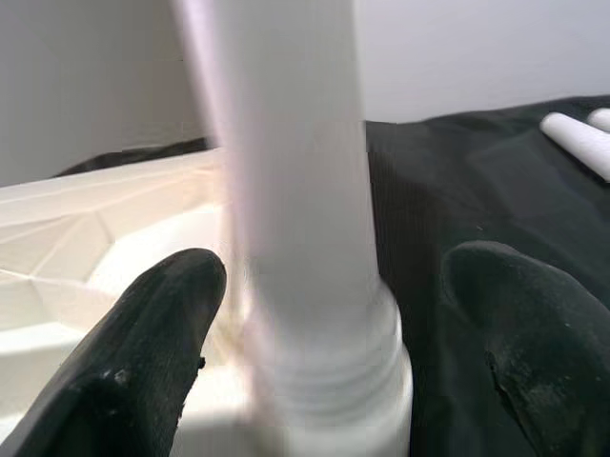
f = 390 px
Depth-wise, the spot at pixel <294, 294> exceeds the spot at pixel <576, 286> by 34 mm.
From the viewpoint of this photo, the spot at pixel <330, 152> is 78 mm away.
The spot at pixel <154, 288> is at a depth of 73 mm.
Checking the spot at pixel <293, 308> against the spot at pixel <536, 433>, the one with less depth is the spot at pixel <536, 433>.
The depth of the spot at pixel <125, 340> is 62 mm.
